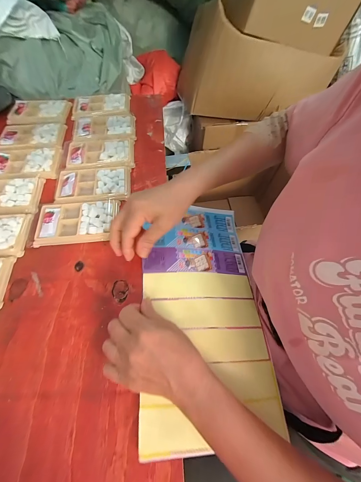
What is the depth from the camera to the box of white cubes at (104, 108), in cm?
48.2
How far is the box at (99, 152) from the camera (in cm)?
41.6
